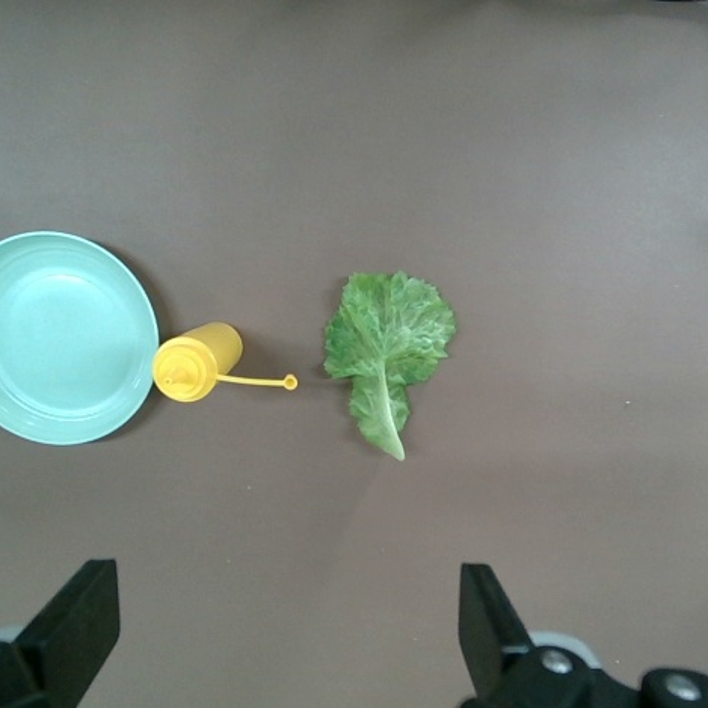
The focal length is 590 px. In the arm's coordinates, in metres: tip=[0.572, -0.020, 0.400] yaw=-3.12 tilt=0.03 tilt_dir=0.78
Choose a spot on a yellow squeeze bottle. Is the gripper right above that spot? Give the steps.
Yellow squeeze bottle: pixel (197, 361)
Going straight down, the gripper lands at: (327, 370)
Offset right in the picture: about -0.088 m
Offset up in the picture: about 0.028 m
Picture right, in the arm's axes = (cos(yaw), sin(yaw)) = (cos(-3.12), sin(-3.12)) = (-1.000, -0.022)
Picture up, in the arm's axes = (-sin(yaw), cos(yaw)) = (0.022, -1.000)
Move = offset right * picture right + offset up * picture up = -0.088 * (-1.000, -0.022) + 0.028 * (0.022, -1.000) = (0.089, -0.026) m
Goal = tip + move = (0.572, -0.020) + (0.089, -0.026) = (0.661, -0.046) m
Distance to move = sqrt(0.089^2 + (-0.026)^2) = 0.093 m
Lined up (within 0.02 m)? 0.093 >= 0.02, so no
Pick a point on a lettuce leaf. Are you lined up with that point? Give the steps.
Lettuce leaf: pixel (391, 328)
Going straight down, the gripper lands at: (327, 370)
Offset right in the picture: about 0.060 m
Offset up in the picture: about 0.040 m
Picture right, in the arm's axes = (cos(yaw), sin(yaw)) = (cos(-3.12), sin(-3.12)) = (-1.000, -0.022)
Picture up, in the arm's axes = (-sin(yaw), cos(yaw)) = (0.022, -1.000)
Move = offset right * picture right + offset up * picture up = 0.060 * (-1.000, -0.022) + 0.040 * (0.022, -1.000) = (-0.059, -0.041) m
Goal = tip + move = (0.572, -0.020) + (-0.059, -0.041) = (0.513, -0.061) m
Distance to move = sqrt((-0.059)^2 + (-0.041)^2) = 0.072 m
Lined up (within 0.02 m)? 0.072 >= 0.02, so no
